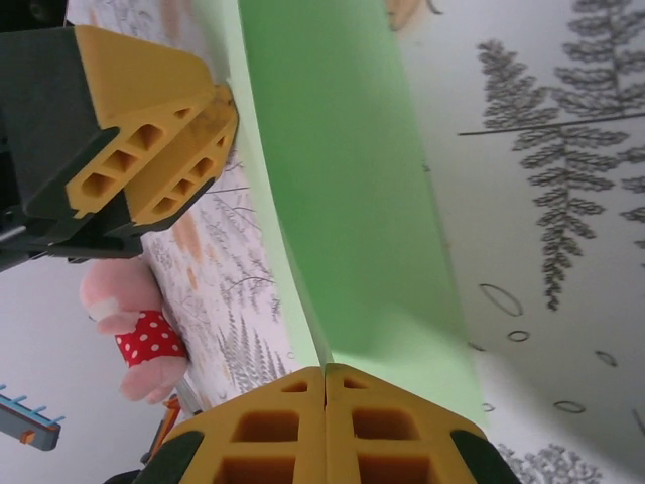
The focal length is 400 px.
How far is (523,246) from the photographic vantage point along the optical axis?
7.4cm

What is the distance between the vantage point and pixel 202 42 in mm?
168

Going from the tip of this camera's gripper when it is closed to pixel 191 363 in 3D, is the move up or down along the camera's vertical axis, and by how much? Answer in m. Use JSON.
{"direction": "down", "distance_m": 0.111}

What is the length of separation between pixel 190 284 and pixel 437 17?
0.994ft

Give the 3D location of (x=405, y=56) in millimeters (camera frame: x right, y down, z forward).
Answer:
(17, -39, 84)

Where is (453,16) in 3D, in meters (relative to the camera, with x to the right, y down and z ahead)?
(0.024, -0.041, 0.072)

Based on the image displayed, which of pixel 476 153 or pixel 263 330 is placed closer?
pixel 476 153

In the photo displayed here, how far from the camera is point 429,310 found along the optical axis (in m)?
0.099

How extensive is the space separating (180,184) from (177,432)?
125 millimetres

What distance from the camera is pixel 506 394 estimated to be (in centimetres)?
8.9

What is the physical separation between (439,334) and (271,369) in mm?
145

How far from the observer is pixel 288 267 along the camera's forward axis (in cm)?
15.7

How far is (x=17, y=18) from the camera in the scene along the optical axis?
0.162 meters

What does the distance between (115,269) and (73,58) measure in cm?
41.2

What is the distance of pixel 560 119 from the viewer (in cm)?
6.2

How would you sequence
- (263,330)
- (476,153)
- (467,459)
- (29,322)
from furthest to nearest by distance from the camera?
(29,322), (263,330), (476,153), (467,459)

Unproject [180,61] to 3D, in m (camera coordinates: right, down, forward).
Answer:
(-0.048, -0.061, 0.133)

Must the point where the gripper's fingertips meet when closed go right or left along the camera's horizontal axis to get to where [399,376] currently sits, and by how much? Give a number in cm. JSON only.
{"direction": "right", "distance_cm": 2.2}

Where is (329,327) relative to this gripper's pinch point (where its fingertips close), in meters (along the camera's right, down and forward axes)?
(0.001, -0.003, 0.050)

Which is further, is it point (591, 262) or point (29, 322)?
point (29, 322)

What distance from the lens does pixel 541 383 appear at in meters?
0.080

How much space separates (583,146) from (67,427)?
815mm

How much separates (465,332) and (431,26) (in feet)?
0.217

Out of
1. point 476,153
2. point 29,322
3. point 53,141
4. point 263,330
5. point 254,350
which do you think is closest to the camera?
point 476,153

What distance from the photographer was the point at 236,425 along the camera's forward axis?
0.067 meters

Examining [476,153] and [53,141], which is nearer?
[476,153]

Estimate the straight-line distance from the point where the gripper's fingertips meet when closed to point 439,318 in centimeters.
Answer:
3.2
